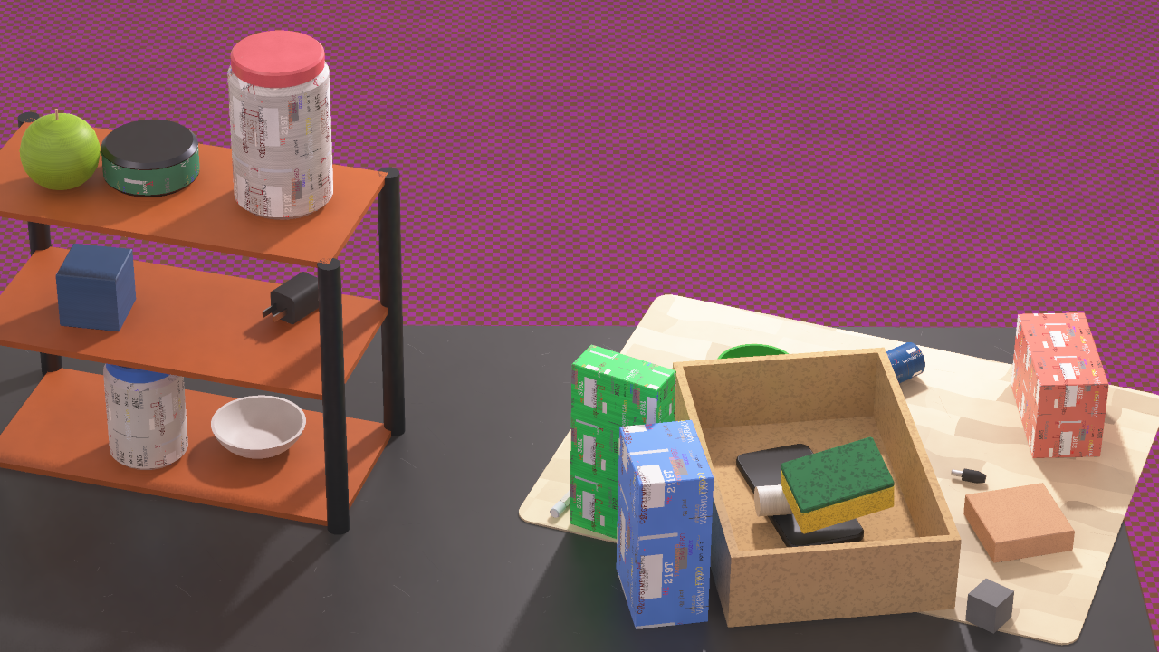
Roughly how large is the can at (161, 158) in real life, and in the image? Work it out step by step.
True size ≈ 8.4 cm
Endpoints: (101, 158), (198, 158)
Size in pixels = 198 − 101 = 97 px
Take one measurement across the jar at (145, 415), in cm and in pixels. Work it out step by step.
True size ≈ 7.0 cm
Endpoints: (107, 418), (184, 412)
Size in pixels = √((184 − 107)² + (418 − 412)²) = 77 px
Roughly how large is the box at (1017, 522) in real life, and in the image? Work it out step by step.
True size ≈ 8.2 cm
Endpoints: (973, 529), (1064, 515)
Size in pixels = √((1064 − 973)² + (529 − 515)²) = 92 px
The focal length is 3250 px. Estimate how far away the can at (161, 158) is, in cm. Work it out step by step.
Depth = focal length × true size ÷ size in pixels = 3250 × 8.4 ÷ 97 = 281.4 cm
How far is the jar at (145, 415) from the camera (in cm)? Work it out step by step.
Depth = focal length × true size ÷ size in pixels = 3250 × 7.0 ÷ 77 = 295.5 cm
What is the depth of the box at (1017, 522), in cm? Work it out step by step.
Depth = focal length × true size ÷ size in pixels = 3250 × 8.2 ÷ 92 = 289.7 cm
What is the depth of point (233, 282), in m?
2.984
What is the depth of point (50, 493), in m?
2.948
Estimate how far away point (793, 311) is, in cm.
474.7
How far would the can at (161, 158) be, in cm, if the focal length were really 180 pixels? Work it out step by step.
Depth = focal length × true size ÷ size in pixels = 180 × 8.4 ÷ 97 = 15.6 cm
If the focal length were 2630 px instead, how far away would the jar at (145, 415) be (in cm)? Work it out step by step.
Depth = focal length × true size ÷ size in pixels = 2630 × 7.0 ÷ 77 = 239.1 cm
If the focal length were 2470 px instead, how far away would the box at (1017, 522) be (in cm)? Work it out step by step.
Depth = focal length × true size ÷ size in pixels = 2470 × 8.2 ÷ 92 = 220.2 cm
